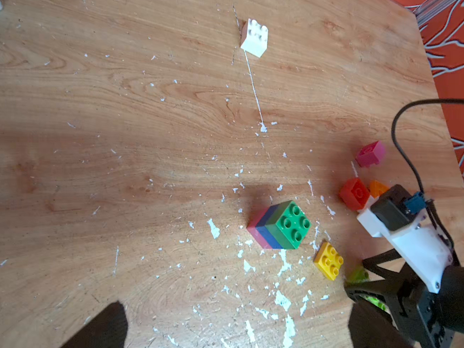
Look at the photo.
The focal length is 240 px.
(1) Should the hand be moved left or right to match up with the red brick located at (352, 193)?
Solution: right
(2) How much space is there between your fingertips and the pink brick located at (370, 153)? Report lengths in millimeters. Just the number.
Solution: 350
(3) Tell me whether the jaws would still fall short of the red brick located at (352, 193) once pushed 400 millimetres along their axis.
Solution: No
